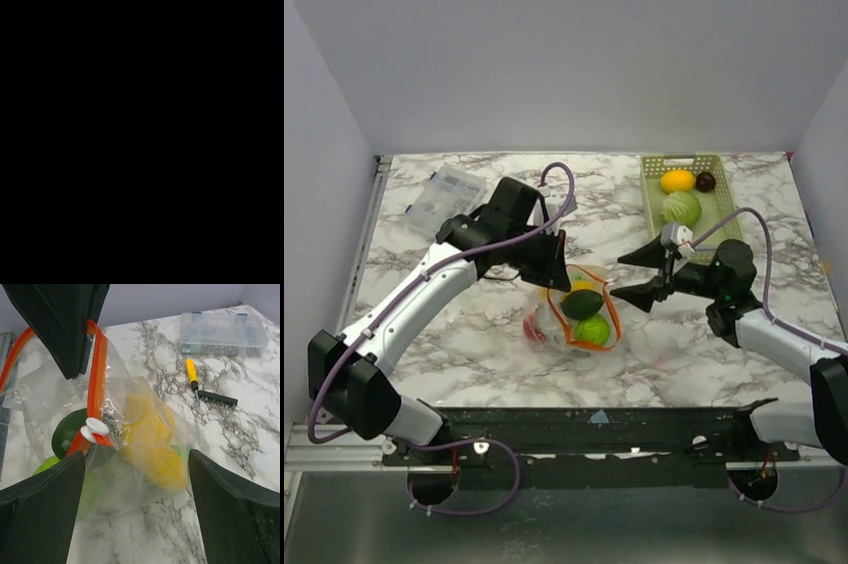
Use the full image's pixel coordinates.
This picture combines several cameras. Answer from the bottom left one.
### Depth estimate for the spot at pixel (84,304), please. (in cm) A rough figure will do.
17 centimetres

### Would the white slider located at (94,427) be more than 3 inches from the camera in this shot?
yes

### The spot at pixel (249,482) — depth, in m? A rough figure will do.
0.09 metres

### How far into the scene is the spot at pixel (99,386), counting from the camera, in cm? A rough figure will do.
15 centimetres

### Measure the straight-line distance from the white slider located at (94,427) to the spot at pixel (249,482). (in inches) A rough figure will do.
4 inches

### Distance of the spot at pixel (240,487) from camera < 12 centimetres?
yes

